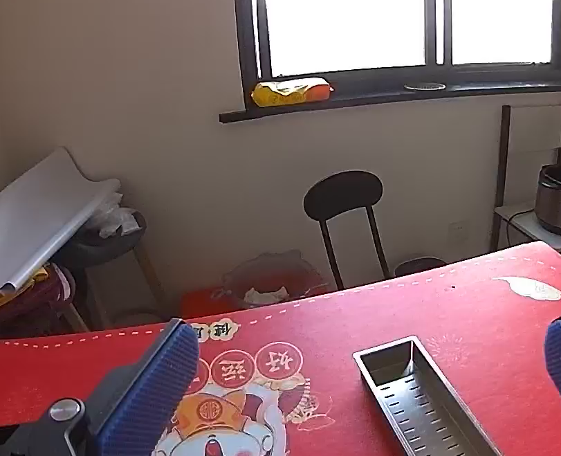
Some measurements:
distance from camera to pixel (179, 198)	1.41m
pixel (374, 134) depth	1.40m
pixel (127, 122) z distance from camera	1.28m
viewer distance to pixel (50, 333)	0.89m
